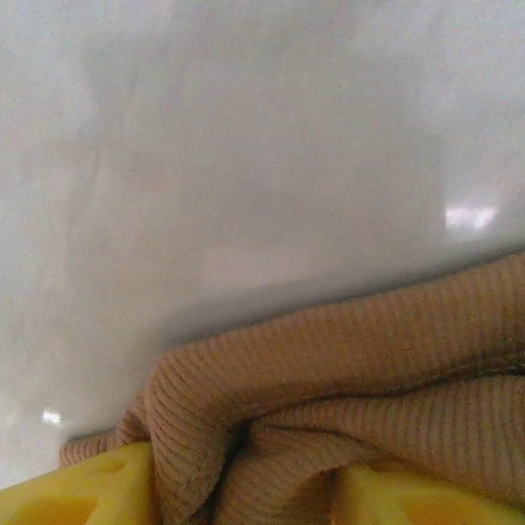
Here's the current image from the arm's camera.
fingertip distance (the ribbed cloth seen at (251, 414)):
19 mm
